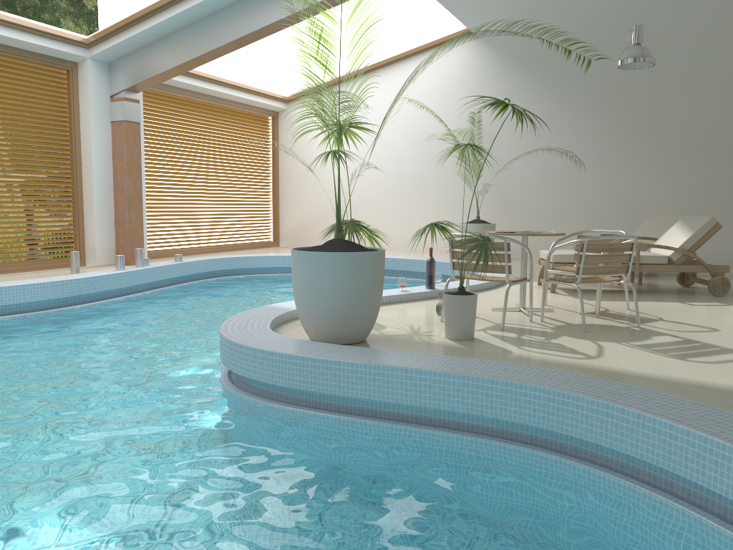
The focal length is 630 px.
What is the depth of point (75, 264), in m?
8.287
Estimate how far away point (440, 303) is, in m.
5.587
